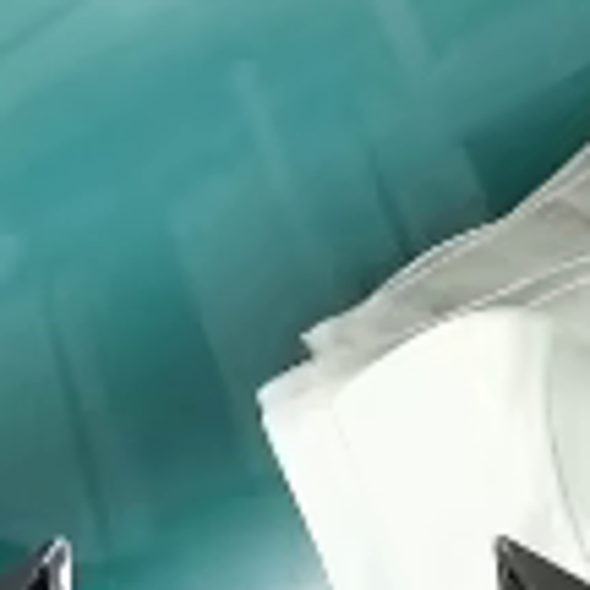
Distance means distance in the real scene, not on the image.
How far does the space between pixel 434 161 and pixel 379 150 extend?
0.75 inches

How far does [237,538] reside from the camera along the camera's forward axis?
0.372 metres

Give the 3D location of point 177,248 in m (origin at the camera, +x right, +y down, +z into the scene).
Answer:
(-0.039, -0.015, 0.414)

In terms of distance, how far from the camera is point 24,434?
1.379ft

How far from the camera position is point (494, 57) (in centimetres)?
38.3

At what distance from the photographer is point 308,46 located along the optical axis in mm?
414

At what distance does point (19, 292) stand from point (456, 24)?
17.4cm

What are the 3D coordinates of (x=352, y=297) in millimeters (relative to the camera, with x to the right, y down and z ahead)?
(17, 1, 381)

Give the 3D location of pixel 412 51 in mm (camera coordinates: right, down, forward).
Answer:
(36, -75, 396)

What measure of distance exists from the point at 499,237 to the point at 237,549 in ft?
0.390

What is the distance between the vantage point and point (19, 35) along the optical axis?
0.472 metres

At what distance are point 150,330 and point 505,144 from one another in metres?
0.127

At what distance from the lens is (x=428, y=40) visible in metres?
0.395

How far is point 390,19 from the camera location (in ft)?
1.322

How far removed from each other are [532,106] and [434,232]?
0.148 feet

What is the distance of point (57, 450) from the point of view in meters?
0.412

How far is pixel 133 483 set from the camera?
395mm
